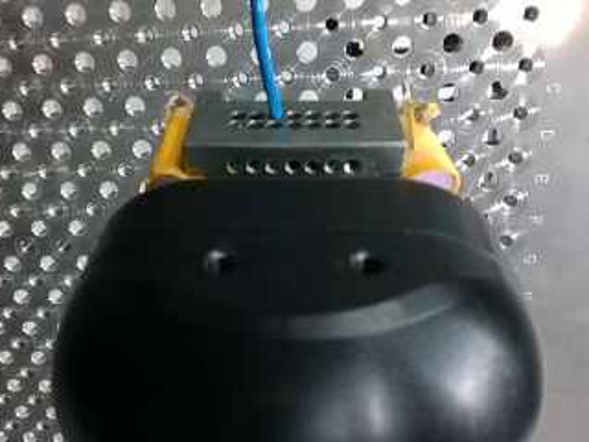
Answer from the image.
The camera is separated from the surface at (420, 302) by 7 centimeters.
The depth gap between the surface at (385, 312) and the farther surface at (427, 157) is 5 centimeters.
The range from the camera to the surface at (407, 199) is 9 centimeters.
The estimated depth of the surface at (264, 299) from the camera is 7 centimeters.
